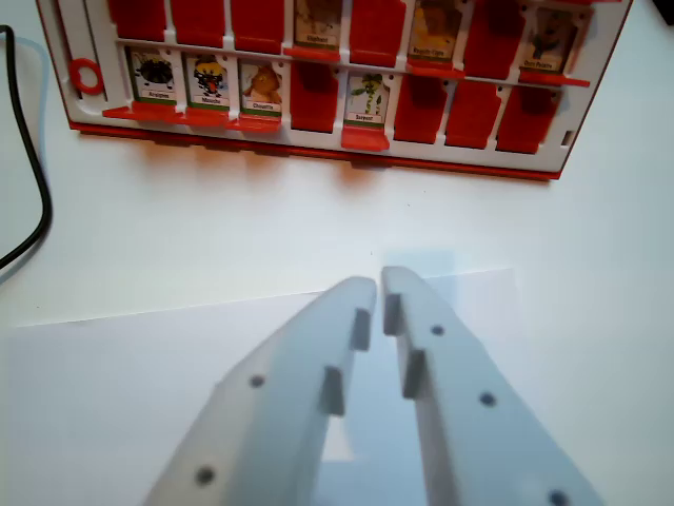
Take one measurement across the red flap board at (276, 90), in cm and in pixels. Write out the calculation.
Physical size ≈ 31.0 cm
Edges: (60, 90), (597, 90)
Size in pixels = 597 − 60 = 537 px
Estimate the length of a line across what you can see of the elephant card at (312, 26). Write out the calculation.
Physical size ≈ 2.4 cm
Edges: (295, 26), (340, 26)
Size in pixels = 340 − 295 = 45 px
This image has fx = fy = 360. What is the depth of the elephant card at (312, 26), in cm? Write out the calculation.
Distance from the camera = focal length × physical size ÷ size in pixels = 360 × 2.4 ÷ 45 = 19.2 cm
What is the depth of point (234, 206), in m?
0.229
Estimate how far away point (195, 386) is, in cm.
20.1
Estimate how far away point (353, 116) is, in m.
0.225
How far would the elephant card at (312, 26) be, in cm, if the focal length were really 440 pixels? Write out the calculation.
Distance from the camera = focal length × physical size ÷ size in pixels = 440 × 2.4 ÷ 45 = 23.5 cm
